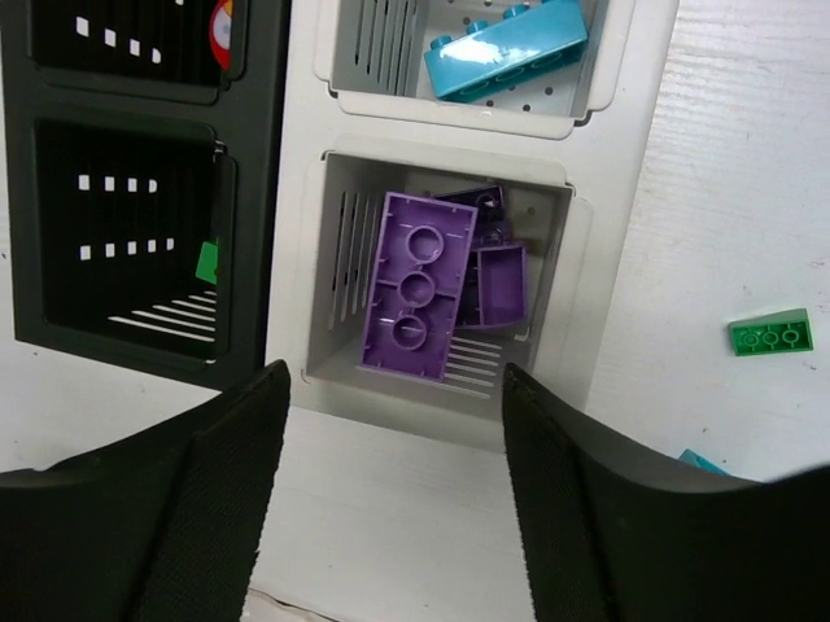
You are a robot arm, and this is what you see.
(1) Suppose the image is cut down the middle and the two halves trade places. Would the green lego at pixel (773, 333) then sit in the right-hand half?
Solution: no
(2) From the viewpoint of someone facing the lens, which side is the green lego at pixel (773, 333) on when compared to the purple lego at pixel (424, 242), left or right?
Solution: left
